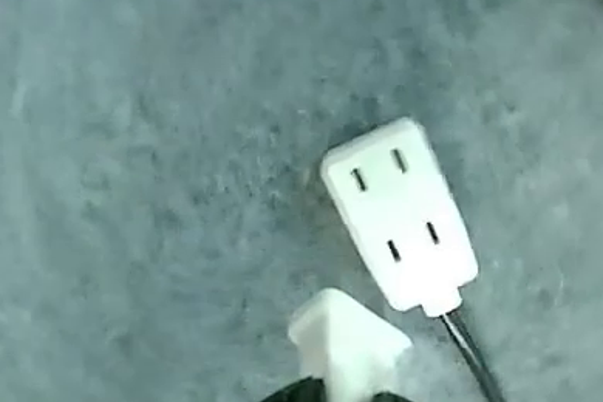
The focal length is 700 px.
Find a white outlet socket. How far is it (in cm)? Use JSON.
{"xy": [401, 220], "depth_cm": 19.0}
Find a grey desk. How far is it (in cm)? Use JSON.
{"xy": [70, 135], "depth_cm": 19.5}
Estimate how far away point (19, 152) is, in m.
0.195
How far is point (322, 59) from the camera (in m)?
0.199
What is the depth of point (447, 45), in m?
0.202
